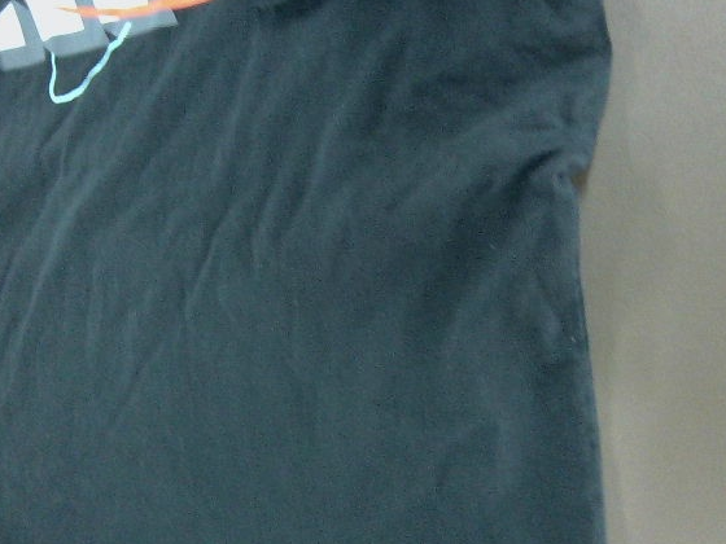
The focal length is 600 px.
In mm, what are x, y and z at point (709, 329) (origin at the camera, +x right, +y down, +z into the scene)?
(124, 21, 215)

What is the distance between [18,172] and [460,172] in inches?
11.01

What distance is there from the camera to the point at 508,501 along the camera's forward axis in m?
0.247

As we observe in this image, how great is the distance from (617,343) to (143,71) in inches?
10.76

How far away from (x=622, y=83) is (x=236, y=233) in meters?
0.184

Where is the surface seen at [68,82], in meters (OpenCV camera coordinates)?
(-0.173, -0.112, 0.350)

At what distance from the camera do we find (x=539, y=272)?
231 mm

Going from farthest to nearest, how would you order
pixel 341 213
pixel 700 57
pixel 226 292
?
1. pixel 226 292
2. pixel 341 213
3. pixel 700 57

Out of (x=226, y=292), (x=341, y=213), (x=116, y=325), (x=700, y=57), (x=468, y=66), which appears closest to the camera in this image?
(x=700, y=57)

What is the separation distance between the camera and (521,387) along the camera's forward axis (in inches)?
9.54

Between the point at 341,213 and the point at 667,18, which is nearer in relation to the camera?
the point at 667,18

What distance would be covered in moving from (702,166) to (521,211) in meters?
0.065

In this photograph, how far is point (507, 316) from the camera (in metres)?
0.242

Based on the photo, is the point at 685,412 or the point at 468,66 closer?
the point at 685,412

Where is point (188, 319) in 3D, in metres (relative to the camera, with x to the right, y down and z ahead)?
(-0.090, 0.024, 0.311)

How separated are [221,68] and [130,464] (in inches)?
8.60

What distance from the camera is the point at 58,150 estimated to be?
1.153 ft

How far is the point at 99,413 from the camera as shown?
0.342 meters

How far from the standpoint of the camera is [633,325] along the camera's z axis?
0.740 ft

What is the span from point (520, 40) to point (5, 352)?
34.9 centimetres

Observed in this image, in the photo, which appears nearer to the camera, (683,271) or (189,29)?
(683,271)

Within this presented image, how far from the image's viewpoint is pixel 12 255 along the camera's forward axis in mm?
373

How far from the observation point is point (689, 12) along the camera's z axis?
0.709 ft
